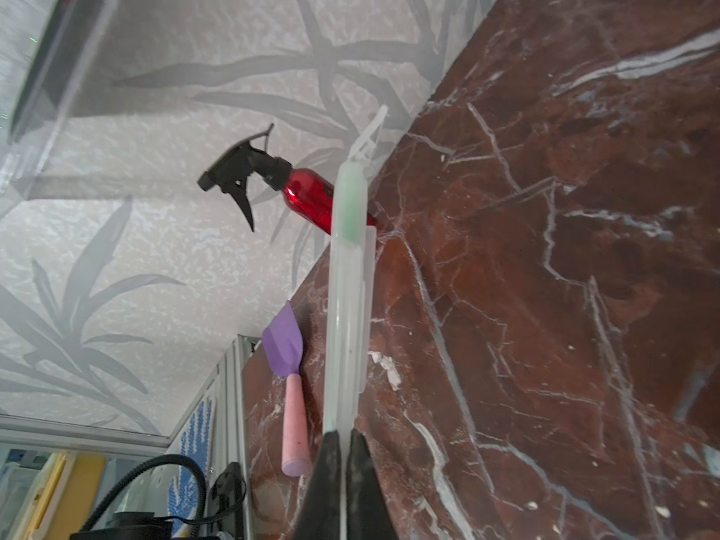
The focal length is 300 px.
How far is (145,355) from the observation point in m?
0.518

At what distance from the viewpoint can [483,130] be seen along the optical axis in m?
0.312

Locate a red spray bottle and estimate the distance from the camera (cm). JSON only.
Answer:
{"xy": [306, 196], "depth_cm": 32.8}

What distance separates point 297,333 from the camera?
0.388 m

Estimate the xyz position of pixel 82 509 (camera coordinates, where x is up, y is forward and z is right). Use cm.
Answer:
(-39.3, 49.8, -48.9)

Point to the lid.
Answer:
[347,304]

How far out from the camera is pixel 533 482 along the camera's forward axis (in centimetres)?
17.5

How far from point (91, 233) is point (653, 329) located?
582mm

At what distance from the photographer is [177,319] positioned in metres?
0.508

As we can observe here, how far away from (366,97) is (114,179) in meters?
0.364

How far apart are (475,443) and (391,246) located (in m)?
0.194

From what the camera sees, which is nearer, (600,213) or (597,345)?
(597,345)

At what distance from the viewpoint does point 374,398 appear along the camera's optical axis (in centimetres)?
27.6

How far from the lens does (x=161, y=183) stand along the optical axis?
0.406m

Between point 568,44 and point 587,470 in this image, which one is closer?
point 587,470

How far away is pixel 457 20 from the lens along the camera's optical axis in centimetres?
45.1

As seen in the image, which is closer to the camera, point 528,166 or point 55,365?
point 528,166

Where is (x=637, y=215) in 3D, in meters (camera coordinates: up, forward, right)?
(0.030, 0.191, 0.164)

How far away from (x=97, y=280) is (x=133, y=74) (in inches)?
10.94
